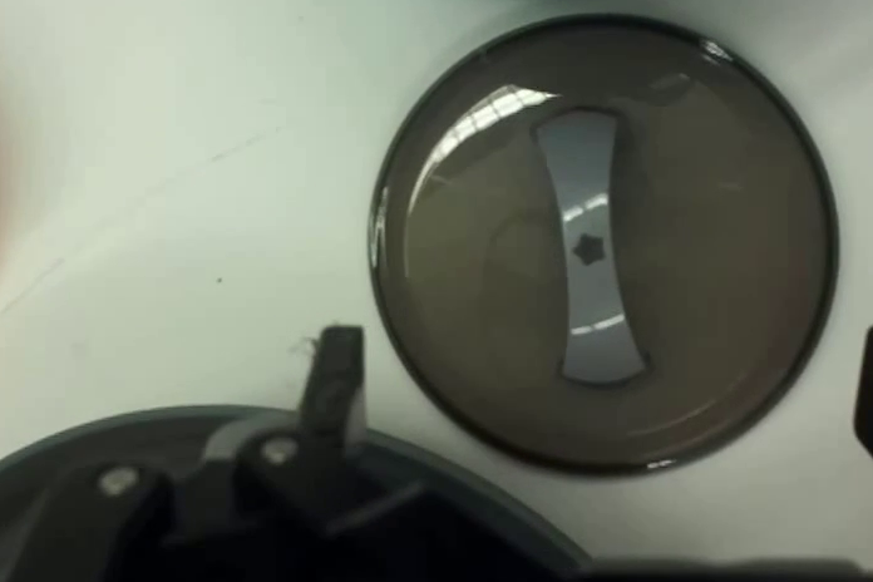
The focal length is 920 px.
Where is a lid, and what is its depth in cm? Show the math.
Position in the image: (602, 226)
Edges: (373, 243), (835, 243)
Size in pixels = 835 - 373 = 462 px
Real size: about 11.1 cm
Distance = focal length * real size / size in pixels = 920 * 11.1 / 462 = 22.1 cm
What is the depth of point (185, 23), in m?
0.248
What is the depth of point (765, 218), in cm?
21.7
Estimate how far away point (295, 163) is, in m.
0.242
